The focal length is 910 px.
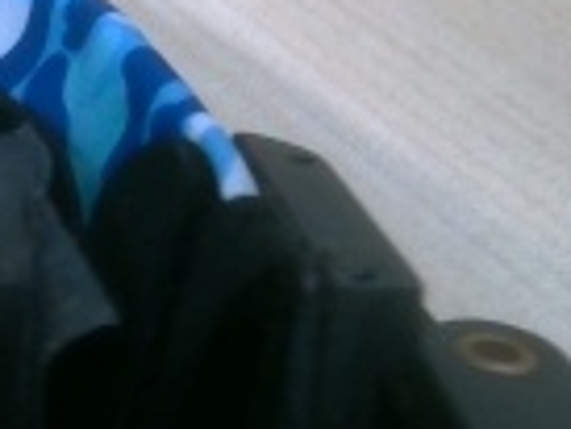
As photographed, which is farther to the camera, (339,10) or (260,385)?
(339,10)

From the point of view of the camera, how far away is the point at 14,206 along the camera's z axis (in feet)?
0.256

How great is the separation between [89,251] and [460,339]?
0.035 meters

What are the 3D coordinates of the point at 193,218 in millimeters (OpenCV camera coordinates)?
(-8, 0, 83)

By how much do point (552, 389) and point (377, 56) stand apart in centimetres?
6.5

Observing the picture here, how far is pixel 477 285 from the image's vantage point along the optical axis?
0.389ft

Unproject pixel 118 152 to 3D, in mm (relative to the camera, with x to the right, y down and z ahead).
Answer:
(-17, -6, 90)

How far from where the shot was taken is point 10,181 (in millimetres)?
82

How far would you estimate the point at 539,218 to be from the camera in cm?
12.0

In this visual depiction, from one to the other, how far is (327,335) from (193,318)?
0.039 ft

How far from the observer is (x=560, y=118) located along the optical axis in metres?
0.124

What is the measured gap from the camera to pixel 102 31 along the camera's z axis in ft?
0.296

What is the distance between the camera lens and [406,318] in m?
0.076

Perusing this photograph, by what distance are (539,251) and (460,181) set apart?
12 millimetres

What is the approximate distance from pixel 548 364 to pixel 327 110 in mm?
58

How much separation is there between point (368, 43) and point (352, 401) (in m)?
0.063

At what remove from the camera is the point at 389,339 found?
76mm

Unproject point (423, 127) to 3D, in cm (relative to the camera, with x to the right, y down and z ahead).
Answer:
(1.7, -1.1, 12.4)

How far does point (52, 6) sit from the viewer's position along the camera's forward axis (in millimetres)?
93

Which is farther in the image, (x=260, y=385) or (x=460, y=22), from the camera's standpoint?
(x=460, y=22)
